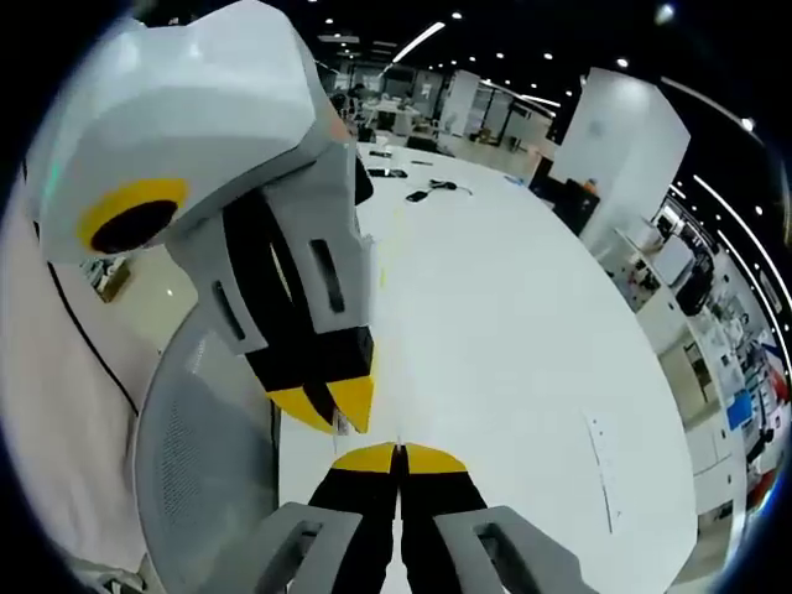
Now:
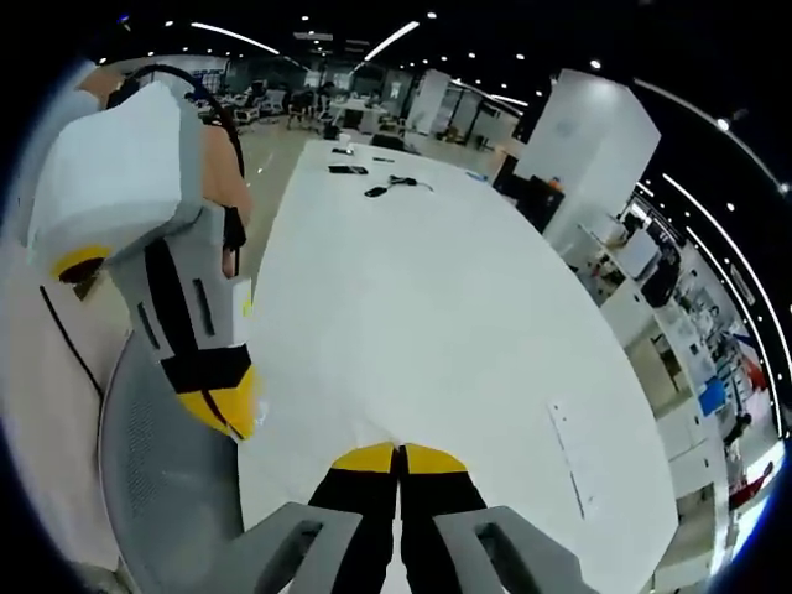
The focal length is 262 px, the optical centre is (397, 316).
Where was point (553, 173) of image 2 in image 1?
[588, 176]
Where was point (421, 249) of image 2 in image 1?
[464, 255]
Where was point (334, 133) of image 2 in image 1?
[369, 135]
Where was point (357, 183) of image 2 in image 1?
[397, 187]
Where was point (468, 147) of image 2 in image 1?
[501, 149]
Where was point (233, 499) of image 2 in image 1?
[269, 504]
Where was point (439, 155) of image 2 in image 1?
[473, 157]
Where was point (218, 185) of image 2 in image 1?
moved
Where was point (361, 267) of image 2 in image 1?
[406, 274]
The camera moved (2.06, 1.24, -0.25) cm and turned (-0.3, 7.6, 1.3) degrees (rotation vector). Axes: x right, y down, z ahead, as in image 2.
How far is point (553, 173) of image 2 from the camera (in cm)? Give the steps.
Same point in image 1: (588, 176)
Lens distortion: too large to triangulate
Estimated depth ≈ 214.0 cm
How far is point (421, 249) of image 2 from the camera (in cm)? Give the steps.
Same point in image 1: (464, 255)
Lens distortion: small
Corrected for the turn = (464, 255) rotated by (0.3, -7.6, -1.3) degrees = (427, 254)
Shift in x = 427 − 421 = 6 px, too small to triangulate
Estimated depth ≈ 70.2 cm
